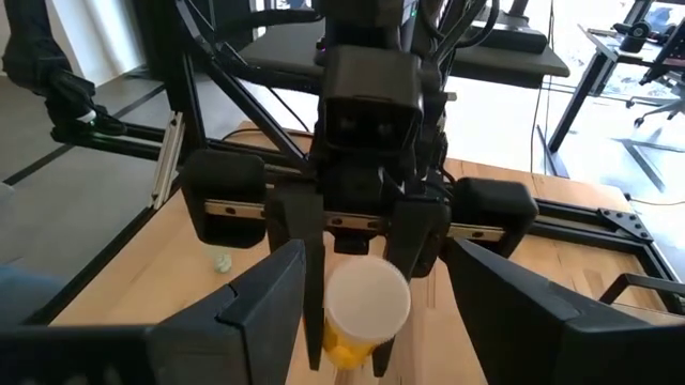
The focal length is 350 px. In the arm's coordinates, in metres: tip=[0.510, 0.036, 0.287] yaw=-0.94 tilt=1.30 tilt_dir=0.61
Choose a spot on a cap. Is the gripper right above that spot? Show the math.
Cap: pixel (365, 299)
Where the gripper would land: (382, 256)
Gap right in the image ≈ -0.005 m
Gap up in the image ≈ -0.012 m
Image right, in the arm's axes = (cos(yaw), sin(yaw)) = (cos(-0.94), sin(-0.94)) = (0.590, -0.808)
Image up, in the arm's axes = (-sin(yaw), cos(yaw)) = (0.808, 0.590)
Move = gap right × image right + gap up × image up = -0.005 × (0.590, -0.808) + (-0.012) × (0.808, 0.590) = (-0.013, -0.003) m
Target = tip + move = (0.510, 0.036) + (-0.013, -0.003) = (0.497, 0.033) m
Length of the move = √((-0.013)² + (-0.003)²) = 0.013 m
Lined up (within 0.02 m)? 0.013 < 0.02, so yes
